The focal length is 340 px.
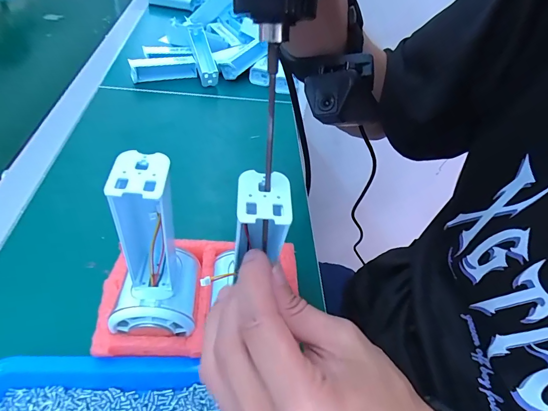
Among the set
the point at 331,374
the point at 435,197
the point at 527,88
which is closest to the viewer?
the point at 331,374

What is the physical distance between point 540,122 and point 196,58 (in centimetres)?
52.5

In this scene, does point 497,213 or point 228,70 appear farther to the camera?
point 228,70

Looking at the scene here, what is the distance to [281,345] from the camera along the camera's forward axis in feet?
0.44

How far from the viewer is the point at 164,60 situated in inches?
21.74

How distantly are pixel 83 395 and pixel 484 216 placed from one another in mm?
325

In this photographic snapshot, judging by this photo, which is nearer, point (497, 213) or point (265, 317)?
point (265, 317)

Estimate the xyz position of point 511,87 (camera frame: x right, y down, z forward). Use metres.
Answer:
(0.161, -0.080, 0.229)

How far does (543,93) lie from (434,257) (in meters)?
0.17

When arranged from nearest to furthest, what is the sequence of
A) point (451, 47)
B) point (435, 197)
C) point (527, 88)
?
point (527, 88), point (451, 47), point (435, 197)

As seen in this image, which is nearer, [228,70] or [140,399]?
[140,399]

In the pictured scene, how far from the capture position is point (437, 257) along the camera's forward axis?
326 millimetres

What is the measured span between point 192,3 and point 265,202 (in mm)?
823

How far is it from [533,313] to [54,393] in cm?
31.8

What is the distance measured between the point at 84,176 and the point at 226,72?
0.30 meters

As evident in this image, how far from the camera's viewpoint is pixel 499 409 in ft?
0.81

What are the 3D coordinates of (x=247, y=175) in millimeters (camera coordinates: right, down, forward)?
(-13, -15, 170)

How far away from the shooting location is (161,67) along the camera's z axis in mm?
550

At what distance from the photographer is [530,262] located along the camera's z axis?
0.685 feet

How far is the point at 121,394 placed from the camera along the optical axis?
237 mm

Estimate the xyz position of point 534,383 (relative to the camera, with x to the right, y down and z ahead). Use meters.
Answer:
(0.169, 0.115, 0.219)

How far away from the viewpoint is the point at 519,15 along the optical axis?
21.0 cm

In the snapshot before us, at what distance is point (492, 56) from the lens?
0.763ft
